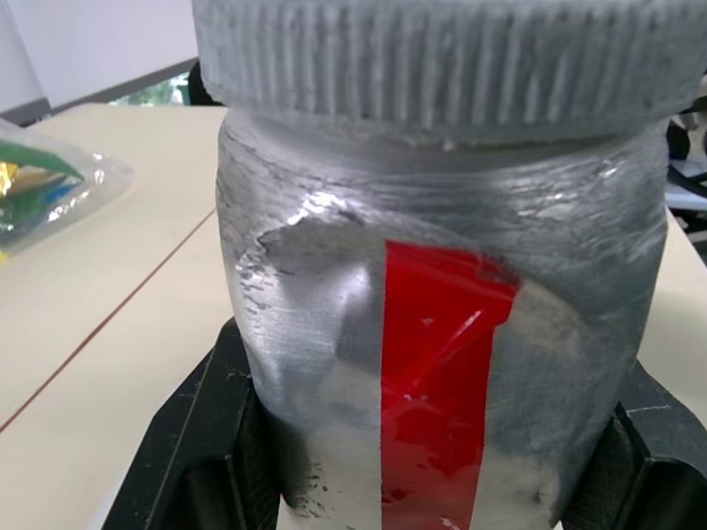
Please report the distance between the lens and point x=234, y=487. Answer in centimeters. Approximately 5.9 cm.
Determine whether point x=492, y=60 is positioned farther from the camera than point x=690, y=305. No.
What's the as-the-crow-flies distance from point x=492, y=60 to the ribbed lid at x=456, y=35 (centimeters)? Approximately 0.5 cm.
